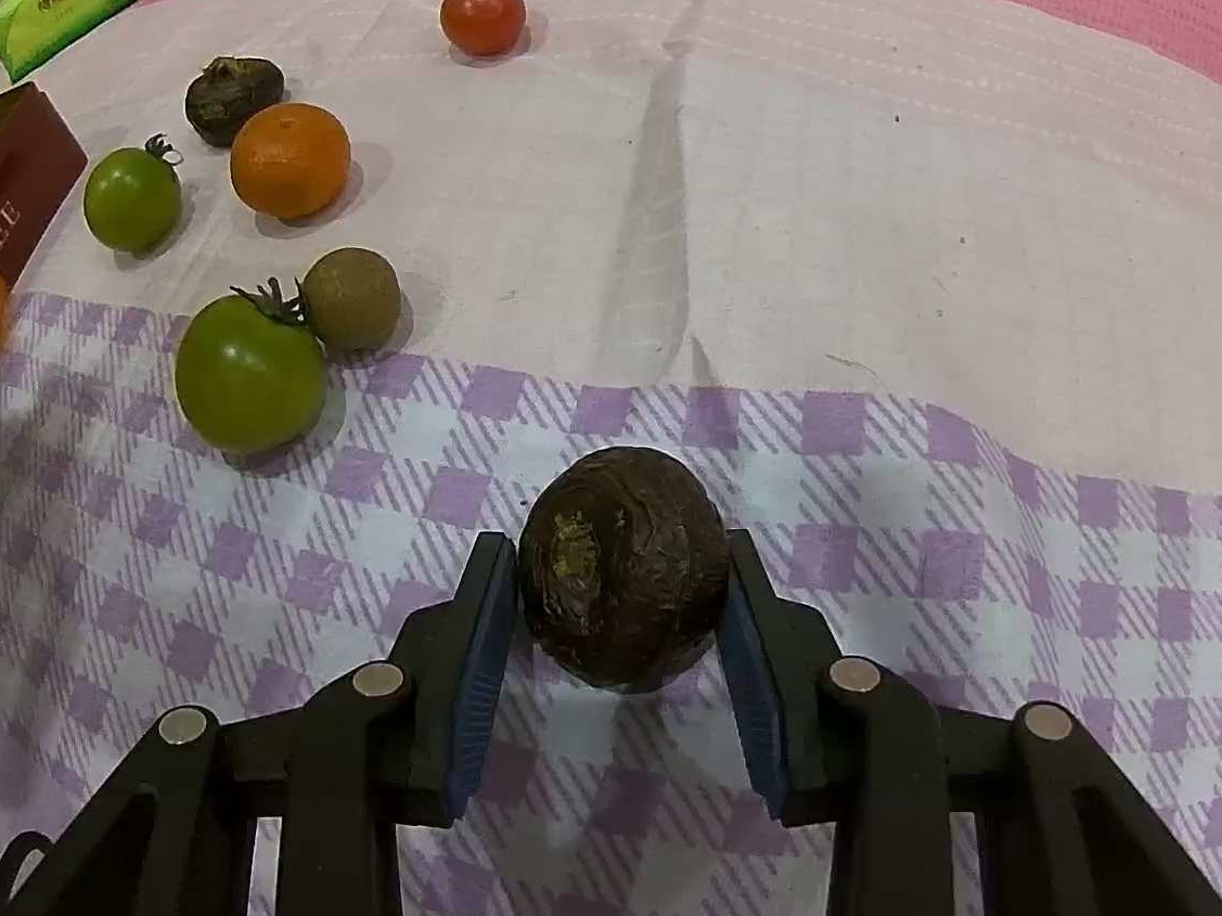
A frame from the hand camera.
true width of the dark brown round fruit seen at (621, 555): 35 mm
